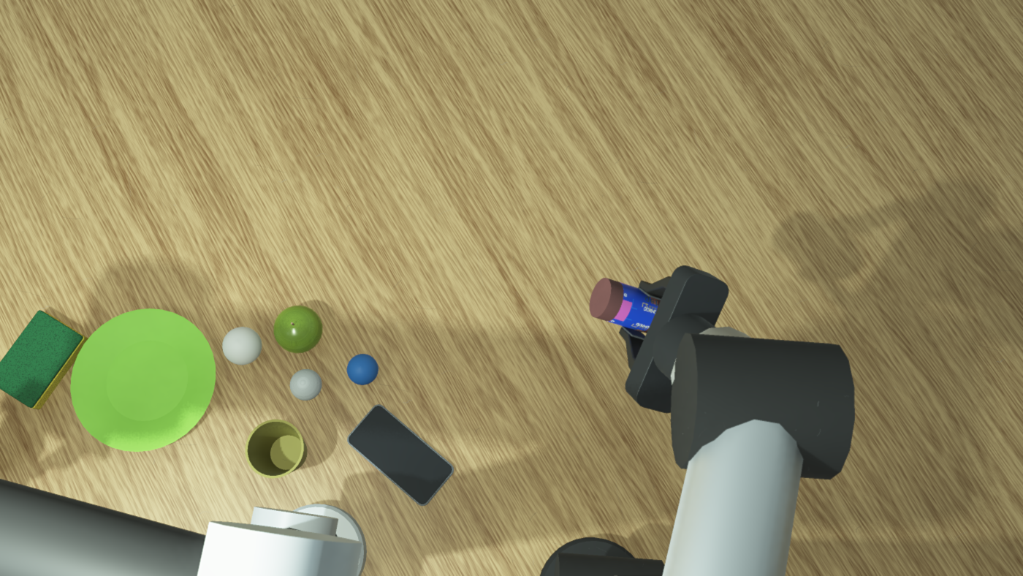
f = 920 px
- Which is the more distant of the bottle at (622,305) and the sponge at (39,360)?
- The sponge
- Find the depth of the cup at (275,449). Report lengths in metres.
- 1.25 metres
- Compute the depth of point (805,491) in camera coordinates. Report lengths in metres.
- 1.25 metres
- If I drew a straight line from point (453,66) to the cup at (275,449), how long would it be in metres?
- 0.62 metres
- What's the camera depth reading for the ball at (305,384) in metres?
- 1.23 metres
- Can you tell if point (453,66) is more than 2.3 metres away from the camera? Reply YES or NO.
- NO
